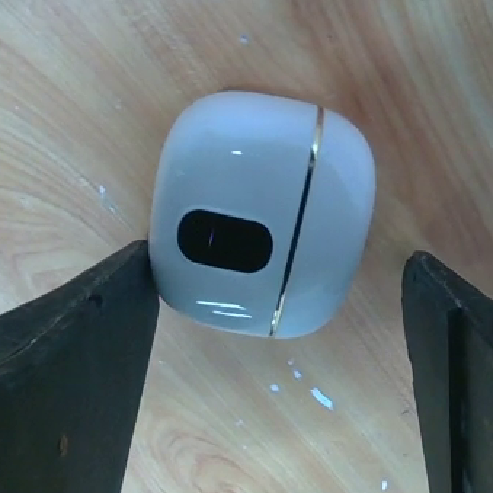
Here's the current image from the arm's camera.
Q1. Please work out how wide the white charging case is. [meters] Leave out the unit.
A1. 0.042

